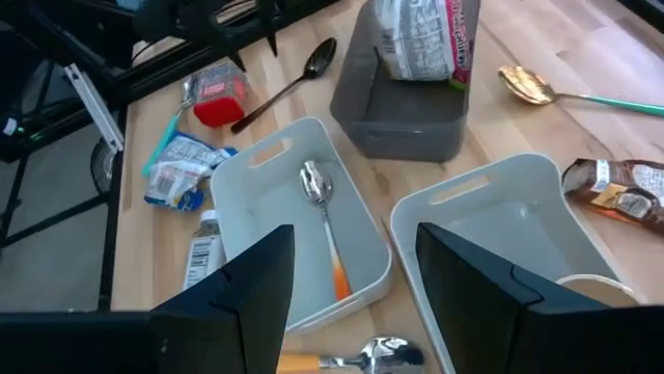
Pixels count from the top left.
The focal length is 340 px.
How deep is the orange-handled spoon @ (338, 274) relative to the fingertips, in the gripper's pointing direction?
20.2 centimeters
